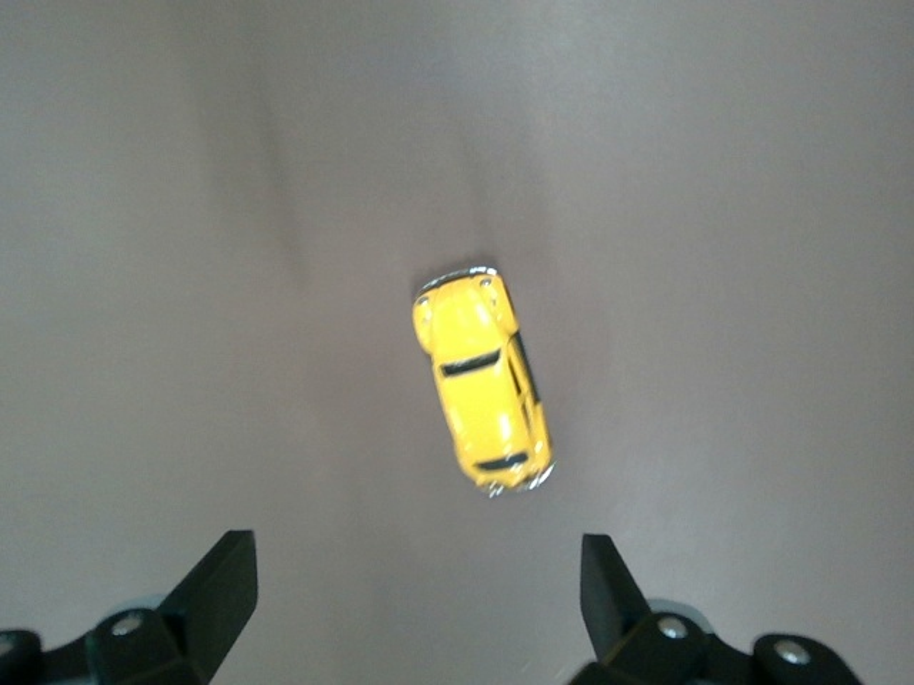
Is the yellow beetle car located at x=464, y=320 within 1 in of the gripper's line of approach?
nope
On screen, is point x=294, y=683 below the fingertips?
yep
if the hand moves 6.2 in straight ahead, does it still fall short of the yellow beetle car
nope
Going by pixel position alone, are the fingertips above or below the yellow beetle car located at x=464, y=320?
below
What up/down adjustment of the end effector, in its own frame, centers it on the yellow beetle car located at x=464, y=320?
up: 2.4 in
